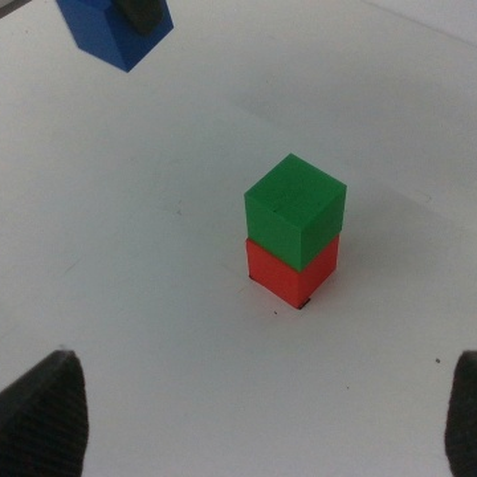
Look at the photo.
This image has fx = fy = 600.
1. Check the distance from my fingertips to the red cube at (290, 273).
12.4 inches
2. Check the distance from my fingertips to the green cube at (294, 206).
11.0 inches
